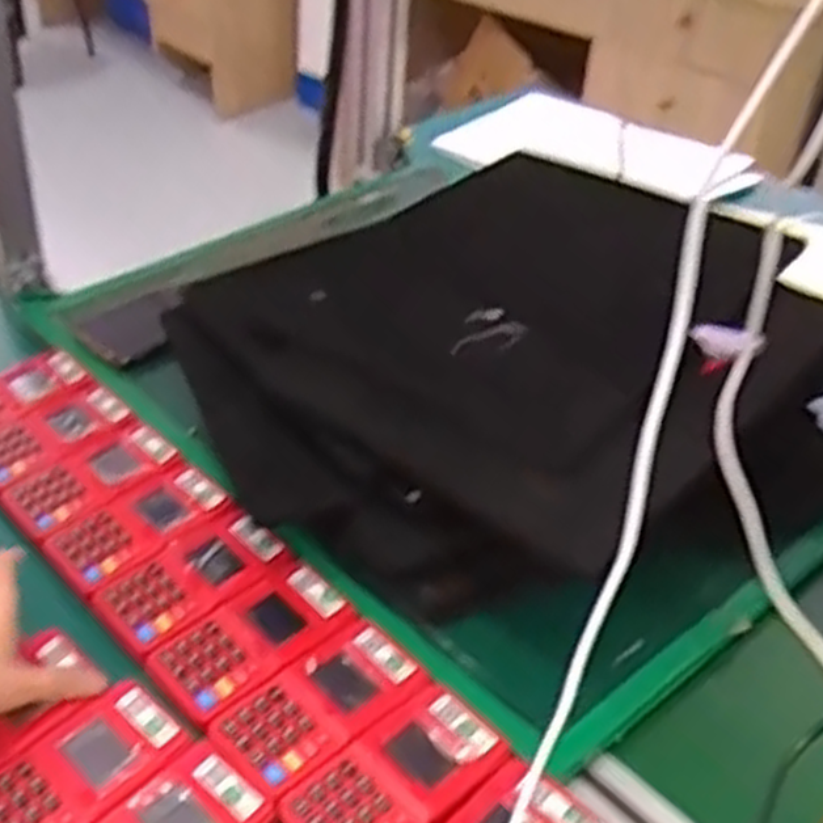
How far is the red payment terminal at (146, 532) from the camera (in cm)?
71.2
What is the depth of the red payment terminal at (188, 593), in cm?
67.3
